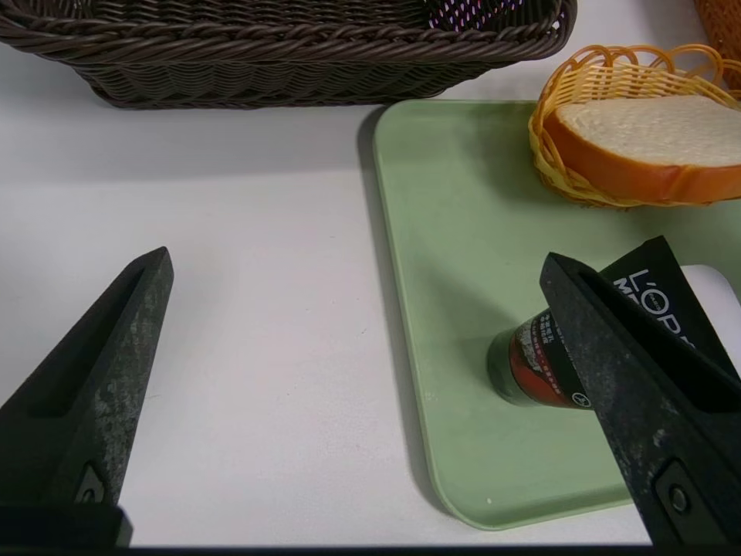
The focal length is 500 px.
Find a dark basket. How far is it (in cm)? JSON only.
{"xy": [164, 52], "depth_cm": 21.6}
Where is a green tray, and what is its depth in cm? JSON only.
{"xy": [521, 462], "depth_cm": 29.0}
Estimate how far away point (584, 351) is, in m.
0.103
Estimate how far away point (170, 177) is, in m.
0.303
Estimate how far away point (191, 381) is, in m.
0.272
